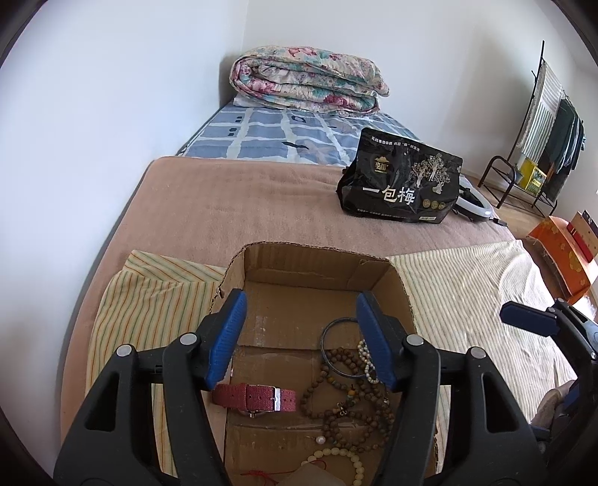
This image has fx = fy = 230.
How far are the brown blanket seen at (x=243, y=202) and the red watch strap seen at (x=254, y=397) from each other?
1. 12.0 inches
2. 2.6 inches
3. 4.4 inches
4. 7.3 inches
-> 1
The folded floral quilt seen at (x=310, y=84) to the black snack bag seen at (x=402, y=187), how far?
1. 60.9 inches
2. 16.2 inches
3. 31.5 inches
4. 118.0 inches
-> 3
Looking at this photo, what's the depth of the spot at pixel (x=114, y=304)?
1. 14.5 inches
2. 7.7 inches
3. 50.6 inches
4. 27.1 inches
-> 2
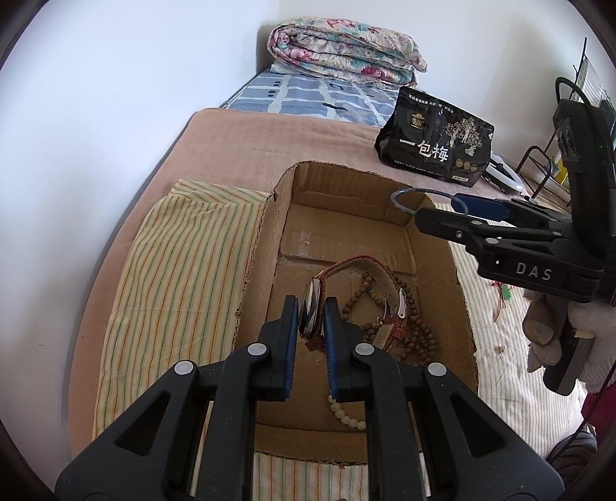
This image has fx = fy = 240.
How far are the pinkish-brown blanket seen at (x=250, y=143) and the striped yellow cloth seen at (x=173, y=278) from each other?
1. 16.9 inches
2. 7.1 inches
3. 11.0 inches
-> 3
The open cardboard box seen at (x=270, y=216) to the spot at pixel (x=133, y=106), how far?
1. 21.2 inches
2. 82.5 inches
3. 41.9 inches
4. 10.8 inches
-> 4
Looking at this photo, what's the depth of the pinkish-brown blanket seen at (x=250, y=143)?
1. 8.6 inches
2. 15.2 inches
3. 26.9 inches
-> 2
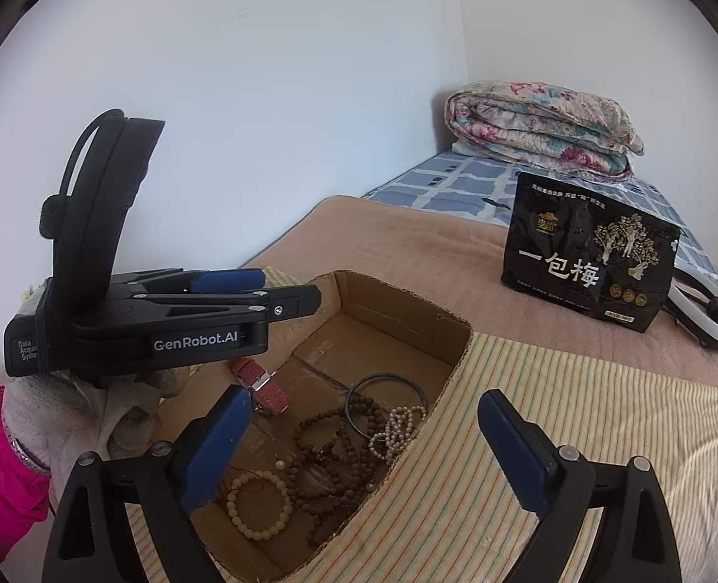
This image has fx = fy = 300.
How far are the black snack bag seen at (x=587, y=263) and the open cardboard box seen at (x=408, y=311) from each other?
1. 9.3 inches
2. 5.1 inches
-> 1
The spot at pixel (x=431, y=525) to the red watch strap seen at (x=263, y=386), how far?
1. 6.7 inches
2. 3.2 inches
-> 1
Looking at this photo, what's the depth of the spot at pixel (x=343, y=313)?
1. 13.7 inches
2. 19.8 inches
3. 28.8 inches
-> 1
